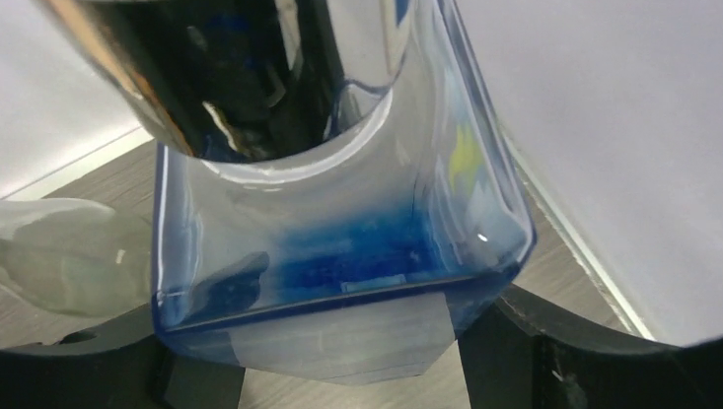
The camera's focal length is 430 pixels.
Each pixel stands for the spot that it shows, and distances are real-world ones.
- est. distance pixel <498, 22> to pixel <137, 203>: 40.8 centimeters.
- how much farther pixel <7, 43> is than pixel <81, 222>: 7.1 centimeters.
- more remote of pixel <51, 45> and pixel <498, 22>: Pixel <498, 22>.
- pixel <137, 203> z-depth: 44.9 centimeters.
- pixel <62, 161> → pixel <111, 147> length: 5.3 centimeters.
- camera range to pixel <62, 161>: 46.2 centimeters.
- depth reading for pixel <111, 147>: 47.0 centimeters.
